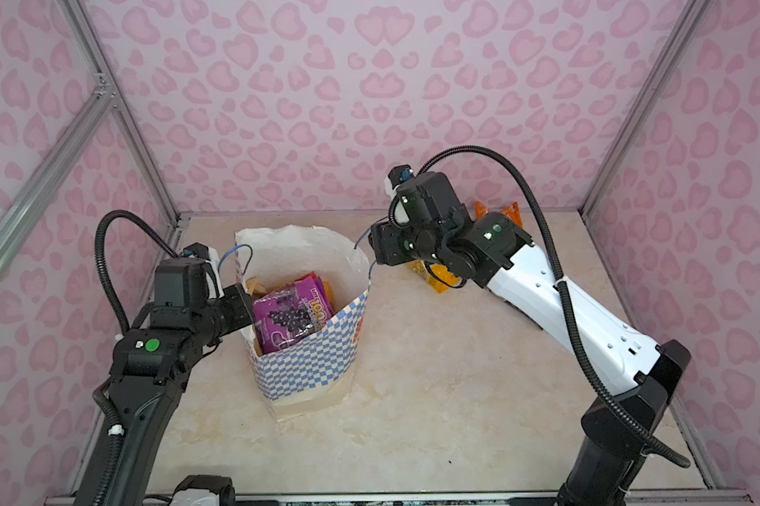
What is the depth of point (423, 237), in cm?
59.8
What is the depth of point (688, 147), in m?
0.908
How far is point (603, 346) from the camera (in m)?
0.456
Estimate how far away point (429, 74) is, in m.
0.964
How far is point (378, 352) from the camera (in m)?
0.966
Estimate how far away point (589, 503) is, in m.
0.623
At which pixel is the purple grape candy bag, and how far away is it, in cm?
(280, 318), 79.6 cm
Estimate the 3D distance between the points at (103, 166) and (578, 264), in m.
1.169
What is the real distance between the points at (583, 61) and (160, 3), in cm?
87.8
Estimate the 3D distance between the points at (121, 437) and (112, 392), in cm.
5.3
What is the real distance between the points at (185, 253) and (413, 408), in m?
0.544
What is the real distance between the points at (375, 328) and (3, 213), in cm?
72.1
